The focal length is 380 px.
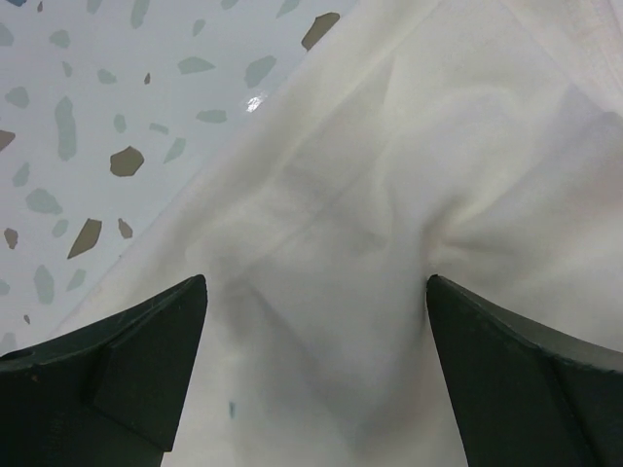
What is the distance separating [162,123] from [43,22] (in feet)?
0.278

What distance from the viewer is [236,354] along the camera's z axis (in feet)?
0.583

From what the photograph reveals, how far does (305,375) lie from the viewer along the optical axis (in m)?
0.166

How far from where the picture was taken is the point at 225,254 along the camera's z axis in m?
0.174

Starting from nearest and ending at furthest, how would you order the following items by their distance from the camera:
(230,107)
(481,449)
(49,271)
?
(481,449)
(230,107)
(49,271)

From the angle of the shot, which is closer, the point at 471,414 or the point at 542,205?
the point at 471,414

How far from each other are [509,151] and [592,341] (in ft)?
0.259

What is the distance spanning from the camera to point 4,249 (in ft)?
0.664

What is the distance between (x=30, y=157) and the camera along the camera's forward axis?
19.7cm

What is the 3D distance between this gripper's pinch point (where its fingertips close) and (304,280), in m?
0.016

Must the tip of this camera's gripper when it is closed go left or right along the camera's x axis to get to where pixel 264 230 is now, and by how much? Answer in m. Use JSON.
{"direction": "left", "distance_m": 0.023}

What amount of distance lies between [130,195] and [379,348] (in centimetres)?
13.9

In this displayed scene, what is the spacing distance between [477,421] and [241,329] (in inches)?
4.20

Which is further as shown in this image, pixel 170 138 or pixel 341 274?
pixel 170 138

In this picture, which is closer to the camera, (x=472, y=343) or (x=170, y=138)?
(x=472, y=343)

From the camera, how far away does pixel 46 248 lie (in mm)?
198

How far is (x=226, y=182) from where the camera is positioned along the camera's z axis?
174mm

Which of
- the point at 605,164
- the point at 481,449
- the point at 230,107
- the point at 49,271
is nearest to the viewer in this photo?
the point at 481,449

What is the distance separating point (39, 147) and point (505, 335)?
22.8 centimetres

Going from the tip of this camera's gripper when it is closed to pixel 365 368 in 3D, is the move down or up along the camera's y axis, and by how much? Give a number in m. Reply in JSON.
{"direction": "down", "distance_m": 0.035}

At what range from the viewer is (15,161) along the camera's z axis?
0.199 metres

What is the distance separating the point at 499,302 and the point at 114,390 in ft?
0.441

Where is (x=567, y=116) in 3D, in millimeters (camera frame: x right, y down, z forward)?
(95, -47, 145)

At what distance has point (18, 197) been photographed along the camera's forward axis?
19.9cm

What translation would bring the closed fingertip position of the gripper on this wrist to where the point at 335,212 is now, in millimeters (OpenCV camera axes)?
(8, -29, 14)

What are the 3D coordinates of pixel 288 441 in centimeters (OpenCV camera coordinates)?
(-1.4, 9.1, 17.2)

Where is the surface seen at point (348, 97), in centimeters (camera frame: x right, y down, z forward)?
(1.3, -6.1, 16.4)
